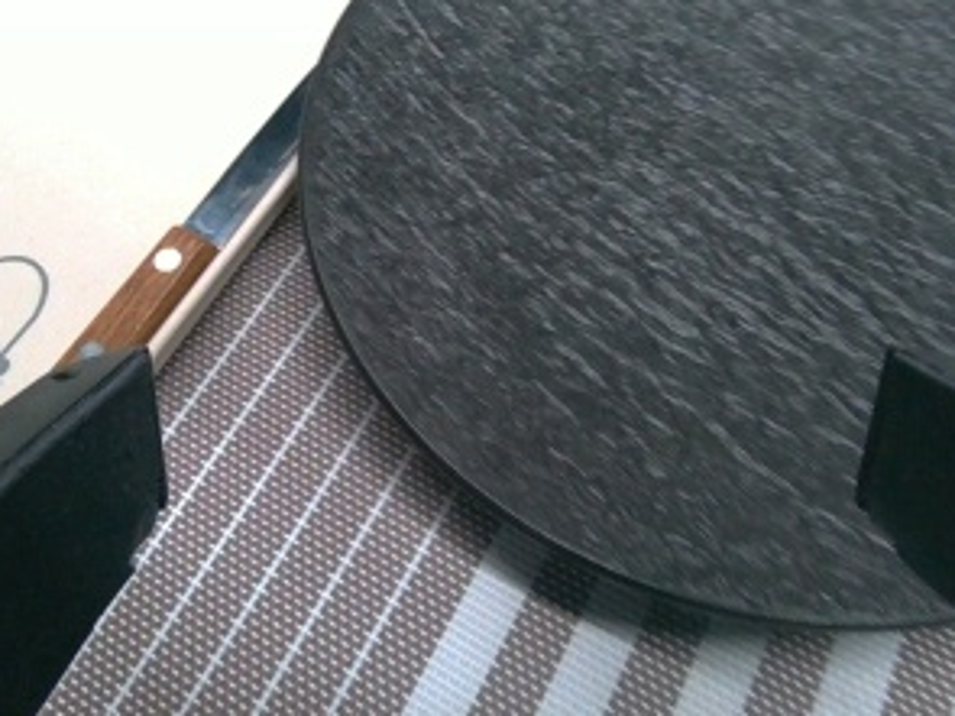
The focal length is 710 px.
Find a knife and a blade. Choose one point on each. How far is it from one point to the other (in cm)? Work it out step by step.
Knife: pixel (163, 296), depth ≈ 16.3 cm
Blade: pixel (263, 157), depth ≈ 18.1 cm
Gap across the image ≈ 4.1 cm
Depth gap = 18.1 − 16.3 = 1.8 cm
Distance = √(gap across the image² + depth gap²) = √(4.1² + 1.8²) = 4.5 cm
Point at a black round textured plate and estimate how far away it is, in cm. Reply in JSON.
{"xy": [704, 163], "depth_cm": 17.4}
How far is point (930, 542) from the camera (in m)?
0.079
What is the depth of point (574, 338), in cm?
15.4
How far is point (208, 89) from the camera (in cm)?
20.2
